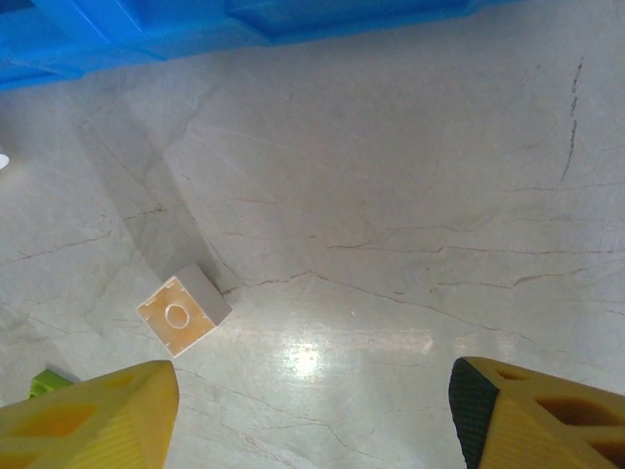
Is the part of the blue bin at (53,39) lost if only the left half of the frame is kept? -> no
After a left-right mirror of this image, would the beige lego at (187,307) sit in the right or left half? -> right
